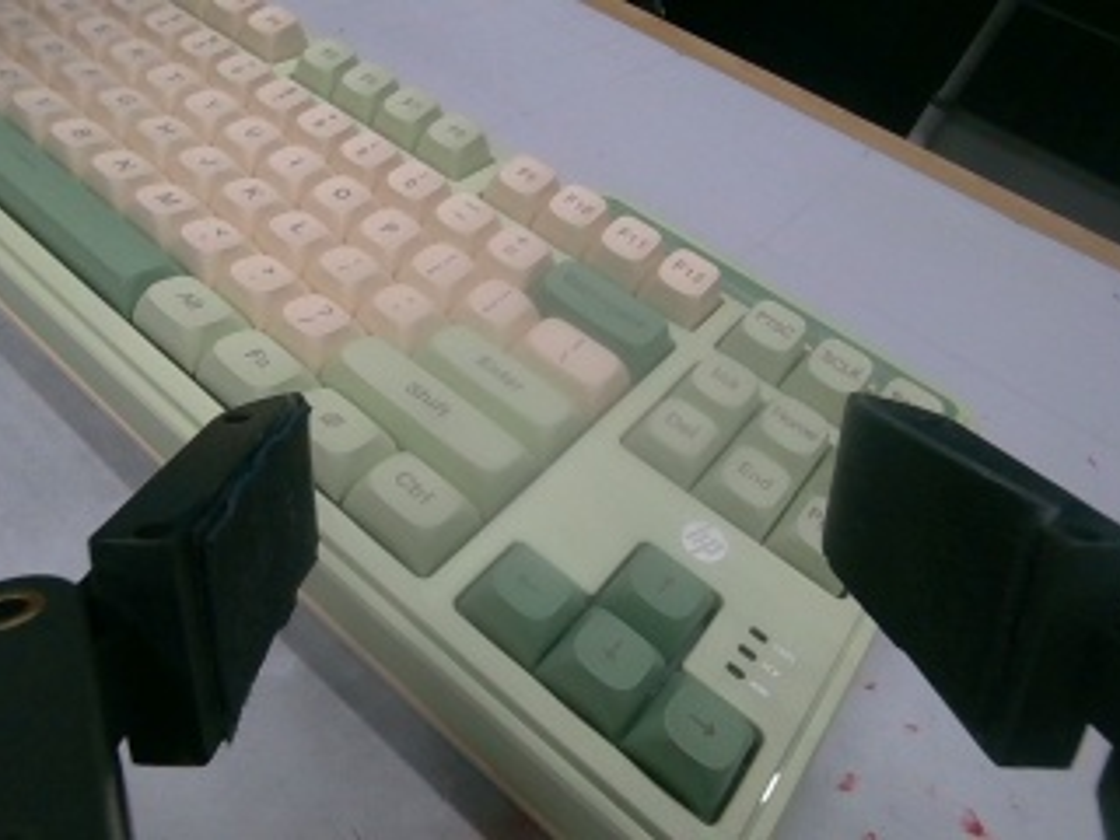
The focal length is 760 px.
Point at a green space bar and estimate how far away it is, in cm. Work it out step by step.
Position in the image: (92, 236)
Endpoints: (5, 207), (46, 160)
Span in pixels = √((46 − 5)² + (207 − 160)²) = 62 px
Actual span ≈ 1.6 cm
Depth = focal length × actual span / span in pixels = 760 × 1.6 / 62 = 19.6 cm
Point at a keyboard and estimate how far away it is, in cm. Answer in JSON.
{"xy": [250, 225], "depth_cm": 19.7}
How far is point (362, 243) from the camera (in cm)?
20.1
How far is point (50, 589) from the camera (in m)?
0.066
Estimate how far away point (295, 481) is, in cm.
9.1
